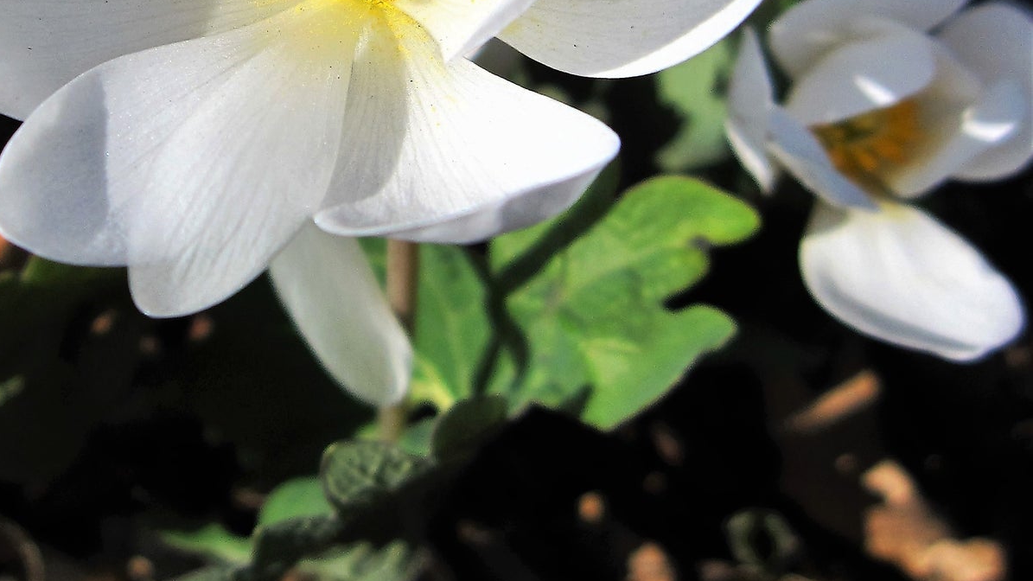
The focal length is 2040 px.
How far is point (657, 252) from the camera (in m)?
0.126
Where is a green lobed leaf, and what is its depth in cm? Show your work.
Position in the image: (625, 300)
Endpoints: (540, 401), (717, 189)
Apparent size = sqrt((717 - 540)^2 + (401 - 189)^2) = 276 px
Real size ≈ 1.7 cm
Depth = focal length * real size / apparent size = 2040 * 1.7 / 276 = 12.6 cm
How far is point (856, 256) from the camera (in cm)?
13.4
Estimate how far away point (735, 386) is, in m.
0.160
